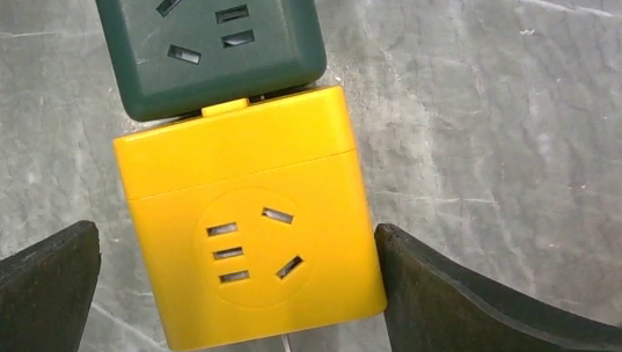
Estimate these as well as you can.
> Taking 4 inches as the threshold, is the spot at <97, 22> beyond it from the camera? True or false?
true
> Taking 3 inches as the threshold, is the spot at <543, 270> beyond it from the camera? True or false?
true
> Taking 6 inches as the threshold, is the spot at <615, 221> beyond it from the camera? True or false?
true
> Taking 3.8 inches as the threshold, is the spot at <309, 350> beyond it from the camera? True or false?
true
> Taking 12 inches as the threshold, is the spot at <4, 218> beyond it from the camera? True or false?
false
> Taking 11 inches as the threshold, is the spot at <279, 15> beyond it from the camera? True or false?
false
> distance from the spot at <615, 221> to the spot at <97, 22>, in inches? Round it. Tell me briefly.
approx 8 inches
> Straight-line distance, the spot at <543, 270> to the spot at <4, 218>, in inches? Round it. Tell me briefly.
Around 8 inches.
